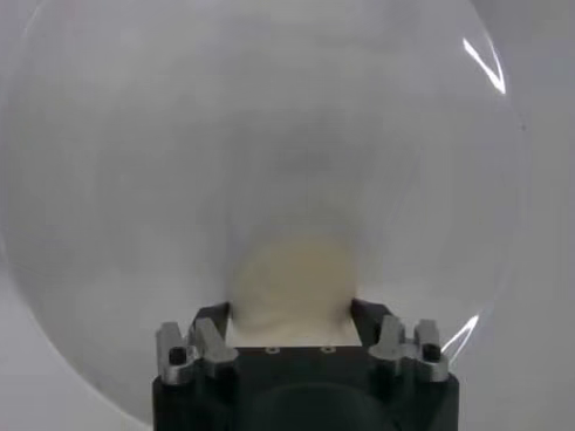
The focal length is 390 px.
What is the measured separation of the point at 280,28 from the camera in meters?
0.23

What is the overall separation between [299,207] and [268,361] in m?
0.11

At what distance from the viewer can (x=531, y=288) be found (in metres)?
0.30

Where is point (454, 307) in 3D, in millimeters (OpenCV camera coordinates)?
(119, 65, 277)

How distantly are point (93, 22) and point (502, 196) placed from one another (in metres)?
0.27

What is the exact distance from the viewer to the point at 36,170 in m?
0.19

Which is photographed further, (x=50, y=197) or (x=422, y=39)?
(x=422, y=39)

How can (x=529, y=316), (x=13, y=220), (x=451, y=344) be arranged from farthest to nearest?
(x=529, y=316) > (x=451, y=344) > (x=13, y=220)

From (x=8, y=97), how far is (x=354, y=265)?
0.21m

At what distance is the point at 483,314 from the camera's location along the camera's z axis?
29.0cm

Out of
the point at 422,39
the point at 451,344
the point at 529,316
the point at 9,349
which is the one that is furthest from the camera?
the point at 529,316

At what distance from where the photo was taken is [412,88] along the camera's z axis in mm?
254

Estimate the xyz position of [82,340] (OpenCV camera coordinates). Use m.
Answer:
(-0.107, 0.065, 0.195)

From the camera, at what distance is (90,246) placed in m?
0.20

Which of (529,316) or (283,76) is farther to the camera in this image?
(529,316)

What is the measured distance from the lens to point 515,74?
0.29 m

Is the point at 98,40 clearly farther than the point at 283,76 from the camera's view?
No

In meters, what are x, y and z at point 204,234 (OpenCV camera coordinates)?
(-0.049, 0.011, 0.224)

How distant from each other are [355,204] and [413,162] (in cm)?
5.0

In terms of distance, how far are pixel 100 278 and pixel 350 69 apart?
19.3cm

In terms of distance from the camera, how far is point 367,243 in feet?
0.83

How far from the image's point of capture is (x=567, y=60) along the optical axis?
30.0cm
